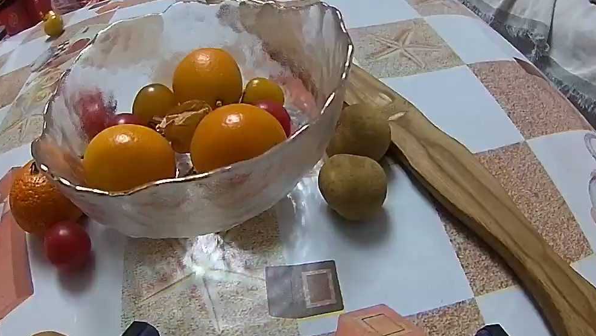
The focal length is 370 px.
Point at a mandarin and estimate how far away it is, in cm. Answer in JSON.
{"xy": [236, 132], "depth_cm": 12.2}
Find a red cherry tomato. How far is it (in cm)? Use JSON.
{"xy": [64, 240], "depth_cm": 11.8}
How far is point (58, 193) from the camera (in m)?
0.122
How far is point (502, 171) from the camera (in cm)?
15.1
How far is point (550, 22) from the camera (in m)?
0.655
